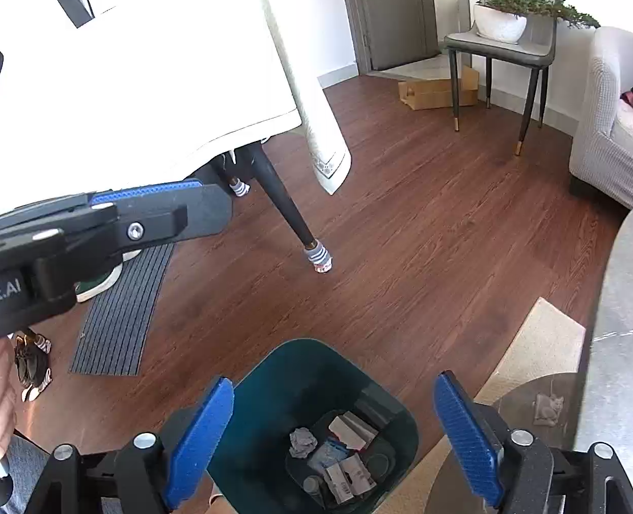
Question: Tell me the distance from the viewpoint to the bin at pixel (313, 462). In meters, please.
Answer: around 0.491 m

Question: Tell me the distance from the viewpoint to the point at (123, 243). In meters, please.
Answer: around 0.070 m

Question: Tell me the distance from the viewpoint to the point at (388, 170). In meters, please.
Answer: around 1.074 m

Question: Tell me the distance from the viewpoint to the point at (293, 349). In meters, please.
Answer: around 0.392 m

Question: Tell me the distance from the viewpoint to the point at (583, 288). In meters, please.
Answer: around 0.596 m

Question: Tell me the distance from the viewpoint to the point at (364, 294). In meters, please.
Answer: around 0.747 m

